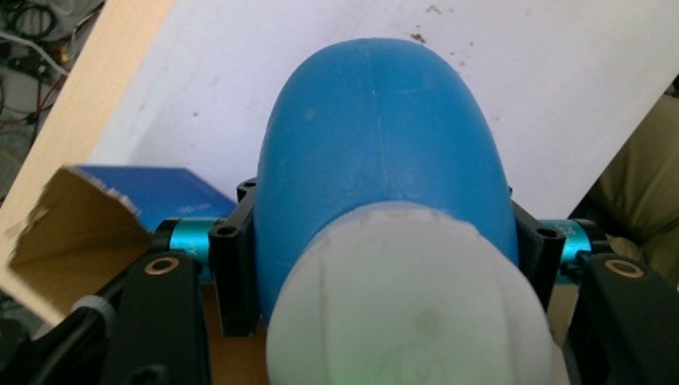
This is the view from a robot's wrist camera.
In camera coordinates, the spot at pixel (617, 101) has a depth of 356 mm.
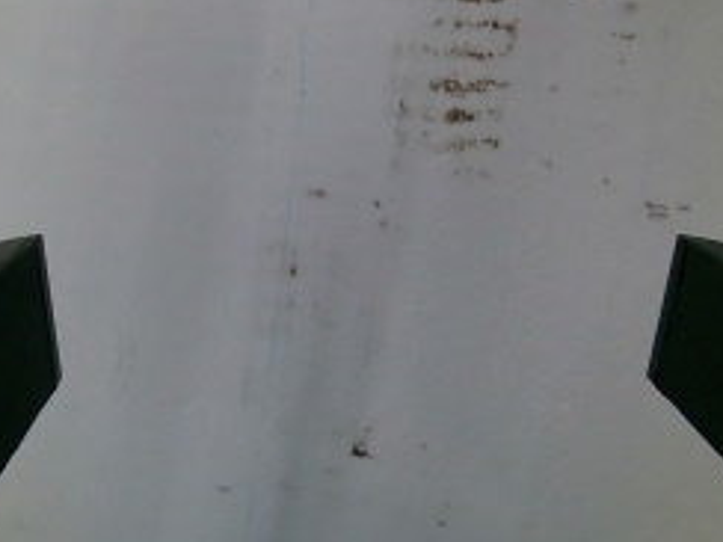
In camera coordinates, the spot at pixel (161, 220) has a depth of 251 mm.
